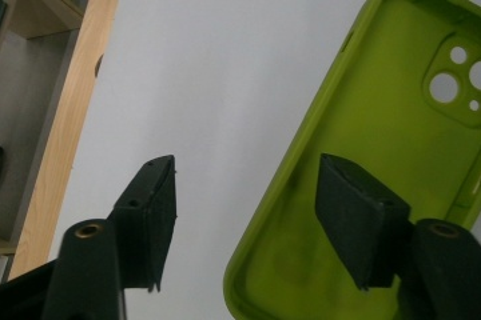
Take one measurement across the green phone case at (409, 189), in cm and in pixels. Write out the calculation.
Physical span ≈ 7.8 cm
Edge pixels: (298, 132), (473, 222)
Apparent span = sqrt((473 - 298)^2 + (222 - 132)^2) = 197 px
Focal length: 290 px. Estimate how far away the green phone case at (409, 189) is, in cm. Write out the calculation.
Depth = focal length * physical span / apparent span = 290 * 7.8 / 197 = 11.5 cm
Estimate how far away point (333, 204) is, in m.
0.087
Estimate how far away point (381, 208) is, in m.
0.067
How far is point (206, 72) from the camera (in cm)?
29.0
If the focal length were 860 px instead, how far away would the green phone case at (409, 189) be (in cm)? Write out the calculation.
Depth = focal length * physical span / apparent span = 860 * 7.8 / 197 = 34.1 cm
